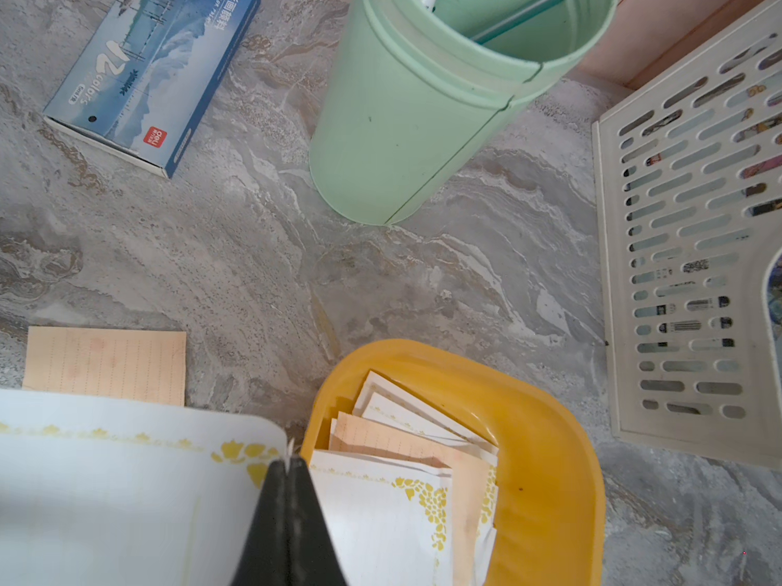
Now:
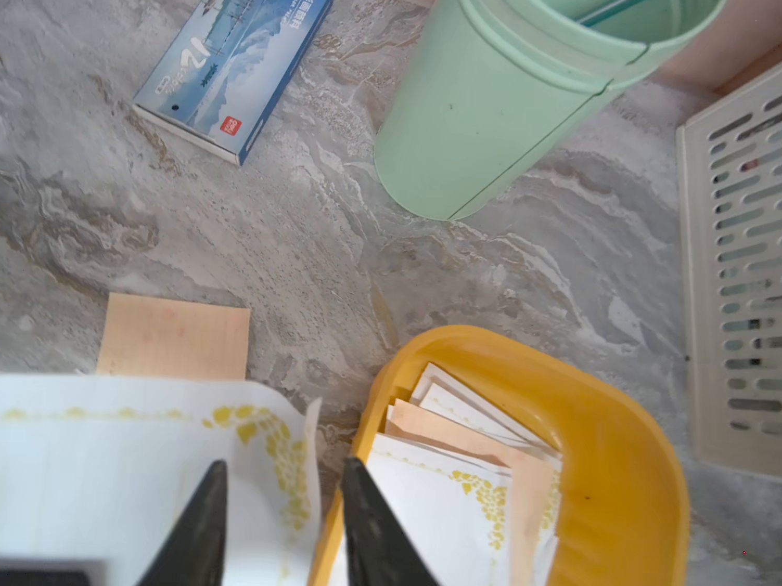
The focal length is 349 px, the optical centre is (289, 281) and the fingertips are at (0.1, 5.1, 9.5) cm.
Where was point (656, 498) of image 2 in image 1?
[578, 487]
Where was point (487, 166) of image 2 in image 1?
[412, 176]
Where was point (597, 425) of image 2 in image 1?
[526, 420]
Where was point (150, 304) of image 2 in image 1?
[77, 335]
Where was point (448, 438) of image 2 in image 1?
[390, 445]
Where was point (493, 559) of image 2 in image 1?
[437, 559]
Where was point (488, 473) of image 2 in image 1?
[429, 476]
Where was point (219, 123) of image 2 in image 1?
[143, 134]
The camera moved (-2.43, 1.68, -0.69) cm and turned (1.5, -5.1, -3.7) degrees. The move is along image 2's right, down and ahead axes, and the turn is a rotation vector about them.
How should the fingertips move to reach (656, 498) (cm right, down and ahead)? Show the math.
Match in image 1: (578, 487)
Lens distortion: small
With the camera's turn undone = (578, 487) rotated by (-1.5, 5.1, 3.7) degrees = (624, 539)
Shift in y = 539 - 498 = 41 px
Pixels from centre = 539 - 281 = 258 px
Depth = (focal length * move down - pixels from centre * move ahead) / shift = (349 * 1.68 - 258 * (-0.69)) / 41 = (586.32 - (-178.02)) / 41 = 764.34 / 41 = 18.6 cm
Right of the camera: about 19.7 cm
Down from the camera: about 10.8 cm
Offset = (right, down, depth) - fingertips = (19.7, 10.8, 18.6) - (0.1, 5.1, 9.5) = (19.6, 5.7, 9.1) cm
Between the fingers? no
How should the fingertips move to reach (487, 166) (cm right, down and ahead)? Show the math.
Match in image 1: (412, 176)
Lens distortion: small
With the camera's turn undone = (412, 176) rotated by (-1.5, 5.1, 3.7) degrees = (454, 192)
Shift in x = 454 - 487 = -33 px
Pixels from centre = 454 - 289 = 165 px
Depth = (focal length * move right - pixels from centre * move ahead) / shift = (349 * (-2.43) - 165 * (-0.69)) / (-33) = (-848.07 - (-113.85)) / (-33) = -734.22 / (-33) = 22.2 cm
Right of the camera: about 12.6 cm
Down from the camera: about -6.9 cm
Offset = (right, down, depth) - fingertips = (12.6, -6.9, 22.2) - (0.1, 5.1, 9.5) = (12.5, -12.0, 12.7) cm
Between the fingers? no
